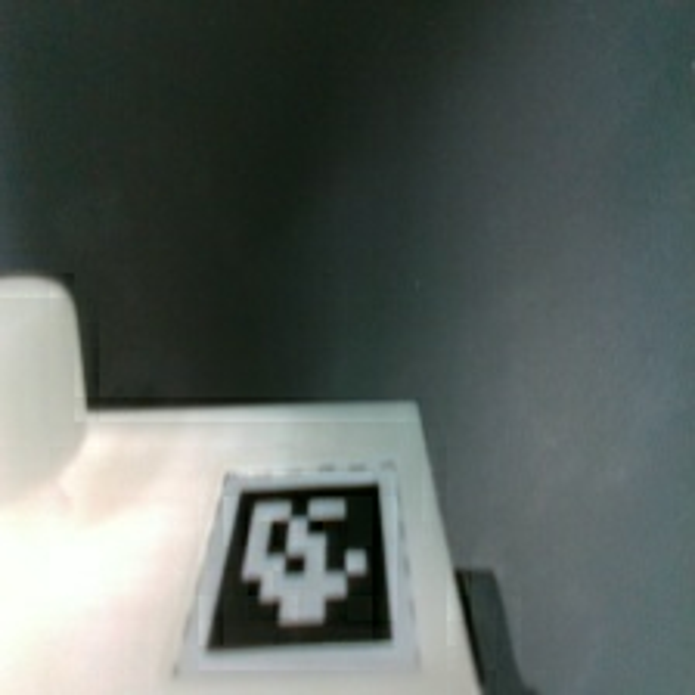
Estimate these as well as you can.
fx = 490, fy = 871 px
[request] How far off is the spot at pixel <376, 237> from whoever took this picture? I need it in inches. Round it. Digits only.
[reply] 5
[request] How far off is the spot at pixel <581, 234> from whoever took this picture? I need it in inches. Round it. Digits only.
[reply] 5
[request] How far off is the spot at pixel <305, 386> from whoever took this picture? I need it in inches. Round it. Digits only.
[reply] 5
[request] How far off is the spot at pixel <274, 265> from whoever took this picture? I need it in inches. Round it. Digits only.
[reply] 5
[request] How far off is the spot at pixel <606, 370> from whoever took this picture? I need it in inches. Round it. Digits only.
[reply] 6
